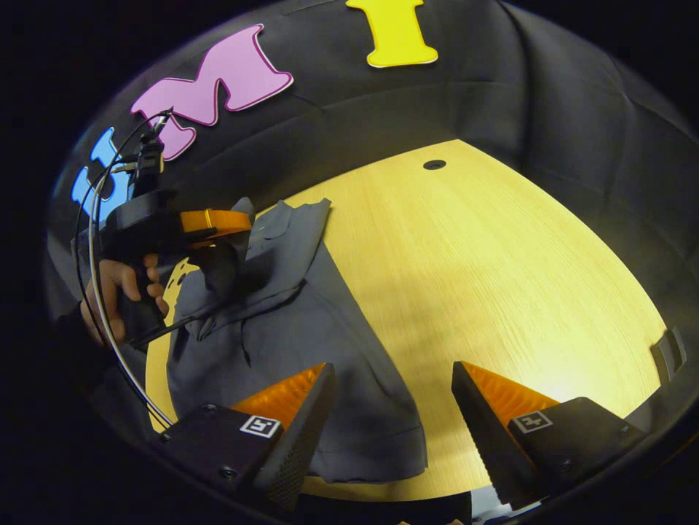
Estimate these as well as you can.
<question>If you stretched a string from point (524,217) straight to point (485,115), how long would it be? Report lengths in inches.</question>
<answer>Straight line: 16.9 in.</answer>
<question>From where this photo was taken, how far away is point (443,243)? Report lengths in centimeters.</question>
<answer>It's roughly 30.9 cm from the lens.</answer>
